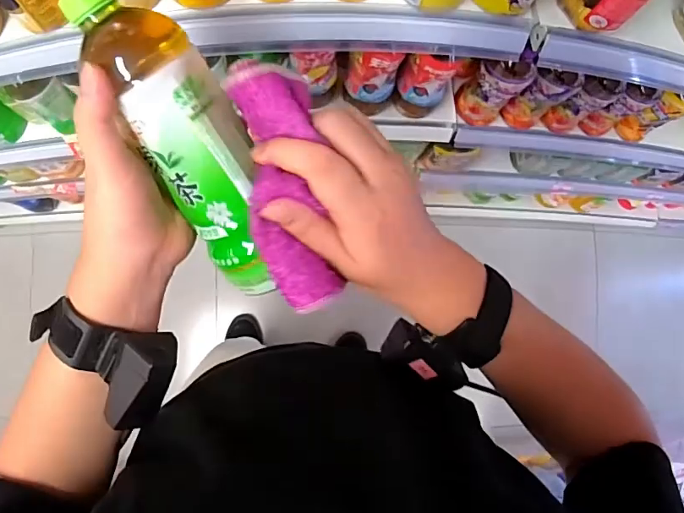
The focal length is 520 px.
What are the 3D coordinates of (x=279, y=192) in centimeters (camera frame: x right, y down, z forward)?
(-3.2, -3.4, 27.0)

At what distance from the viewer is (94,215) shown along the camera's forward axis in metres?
0.262

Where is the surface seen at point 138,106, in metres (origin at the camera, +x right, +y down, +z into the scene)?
(-0.101, -0.079, 0.245)

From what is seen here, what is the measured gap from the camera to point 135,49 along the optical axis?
0.789 ft

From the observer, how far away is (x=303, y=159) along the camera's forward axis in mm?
263

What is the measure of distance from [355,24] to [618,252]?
1305mm

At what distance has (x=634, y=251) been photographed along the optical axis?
1.416 m

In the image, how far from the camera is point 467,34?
0.480m

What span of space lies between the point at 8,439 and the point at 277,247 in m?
0.238

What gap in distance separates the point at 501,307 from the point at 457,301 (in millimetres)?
33

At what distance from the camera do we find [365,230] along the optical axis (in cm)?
28.8

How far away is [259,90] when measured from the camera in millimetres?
264

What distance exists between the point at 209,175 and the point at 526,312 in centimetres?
23.5

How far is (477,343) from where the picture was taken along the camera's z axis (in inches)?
13.18

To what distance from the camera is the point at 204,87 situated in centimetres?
26.1

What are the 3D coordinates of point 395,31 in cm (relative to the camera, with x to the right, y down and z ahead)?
(6.0, -21.6, 46.8)

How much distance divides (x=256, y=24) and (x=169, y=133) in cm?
23.5
